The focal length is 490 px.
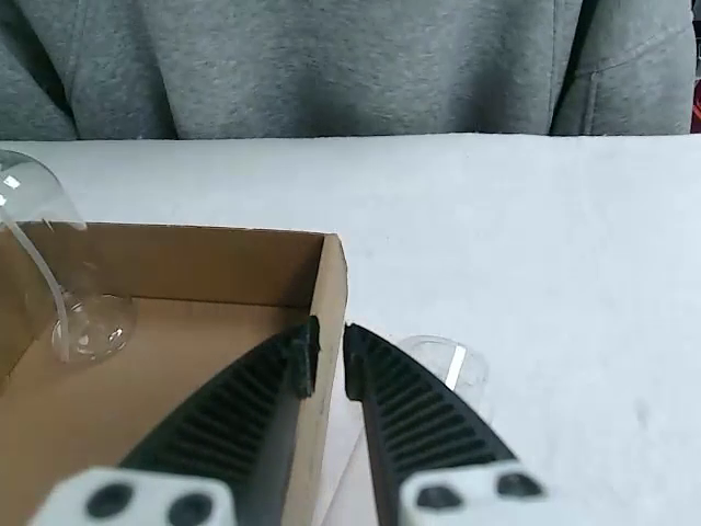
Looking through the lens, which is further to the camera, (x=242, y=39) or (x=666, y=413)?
(x=242, y=39)

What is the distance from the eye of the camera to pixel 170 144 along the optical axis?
36.8cm

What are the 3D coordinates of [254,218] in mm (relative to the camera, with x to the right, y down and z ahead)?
(-65, -28, 308)

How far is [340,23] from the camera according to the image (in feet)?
1.02

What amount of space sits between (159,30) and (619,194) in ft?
1.03

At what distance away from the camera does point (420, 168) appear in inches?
13.18

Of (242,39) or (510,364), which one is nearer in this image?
(510,364)

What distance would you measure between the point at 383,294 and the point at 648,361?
0.417ft

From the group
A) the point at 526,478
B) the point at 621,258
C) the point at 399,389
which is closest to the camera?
the point at 526,478

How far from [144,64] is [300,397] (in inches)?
12.69

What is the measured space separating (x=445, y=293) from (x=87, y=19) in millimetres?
299

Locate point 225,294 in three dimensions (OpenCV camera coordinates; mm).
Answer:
(-63, 14, 231)

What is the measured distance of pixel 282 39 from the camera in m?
0.32

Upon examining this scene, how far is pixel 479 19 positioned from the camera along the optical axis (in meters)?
0.31

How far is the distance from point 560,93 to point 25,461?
14.60 inches

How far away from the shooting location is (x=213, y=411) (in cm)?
9.5

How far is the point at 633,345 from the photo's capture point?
9.16 inches

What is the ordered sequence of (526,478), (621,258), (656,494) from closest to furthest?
(526,478) → (656,494) → (621,258)

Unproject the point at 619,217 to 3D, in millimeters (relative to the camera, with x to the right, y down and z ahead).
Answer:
(154, -27, 293)

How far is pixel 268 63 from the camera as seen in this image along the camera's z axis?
1.106 feet

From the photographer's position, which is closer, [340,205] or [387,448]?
[387,448]

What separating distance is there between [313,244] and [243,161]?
0.17 m

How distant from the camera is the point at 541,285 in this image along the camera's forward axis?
0.858 ft
